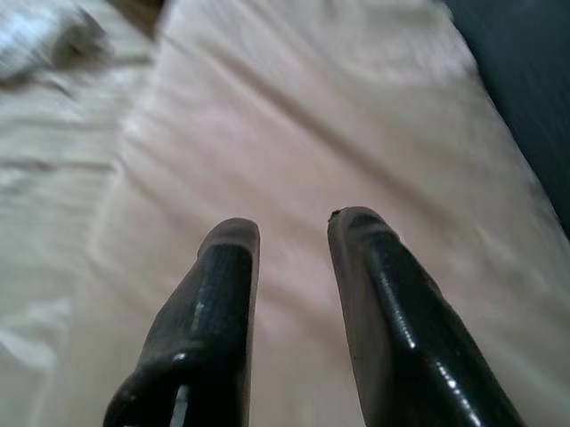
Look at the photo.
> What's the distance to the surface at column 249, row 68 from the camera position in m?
Around 0.252 metres.
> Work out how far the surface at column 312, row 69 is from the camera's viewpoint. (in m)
Around 0.255 metres.
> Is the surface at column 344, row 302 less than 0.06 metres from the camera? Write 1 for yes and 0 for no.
0
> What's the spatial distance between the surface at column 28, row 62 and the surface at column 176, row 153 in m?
Around 0.364 metres.
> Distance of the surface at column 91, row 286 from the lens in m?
Around 0.171 metres.
